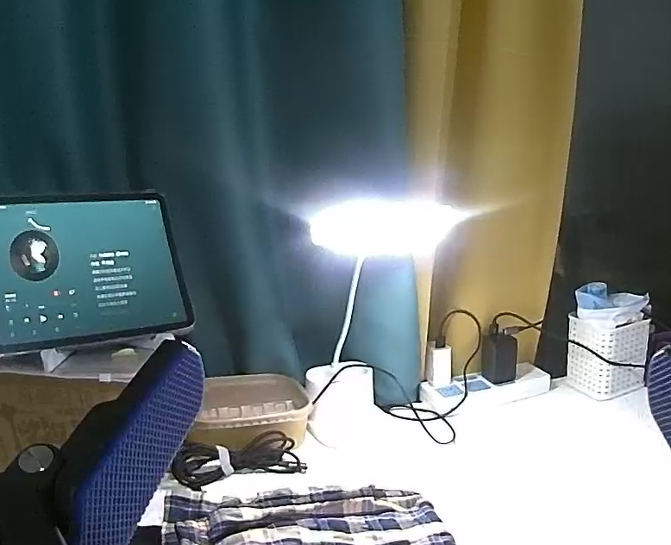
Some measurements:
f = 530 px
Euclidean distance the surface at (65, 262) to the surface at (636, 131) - 863 mm.
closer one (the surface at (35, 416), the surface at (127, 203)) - The surface at (35, 416).
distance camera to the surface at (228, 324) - 687 mm.
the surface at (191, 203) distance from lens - 642 mm.
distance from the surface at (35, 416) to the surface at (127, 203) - 272 mm.
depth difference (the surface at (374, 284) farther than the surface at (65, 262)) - 98 mm.
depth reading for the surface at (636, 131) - 761 mm.
